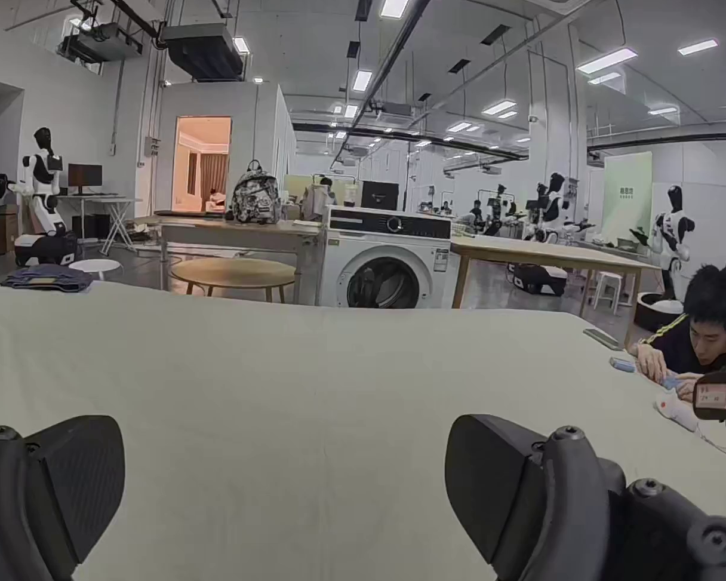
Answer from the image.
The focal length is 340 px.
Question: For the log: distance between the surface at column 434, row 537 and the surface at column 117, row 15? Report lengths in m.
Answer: 6.89

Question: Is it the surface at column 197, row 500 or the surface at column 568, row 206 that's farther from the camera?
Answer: surface at column 568, row 206

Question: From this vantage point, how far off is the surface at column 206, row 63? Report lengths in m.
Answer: 4.43

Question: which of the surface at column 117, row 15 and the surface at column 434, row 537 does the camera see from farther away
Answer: surface at column 117, row 15

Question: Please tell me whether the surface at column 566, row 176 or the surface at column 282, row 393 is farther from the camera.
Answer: surface at column 566, row 176

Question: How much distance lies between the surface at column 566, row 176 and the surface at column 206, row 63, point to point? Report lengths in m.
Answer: 7.04

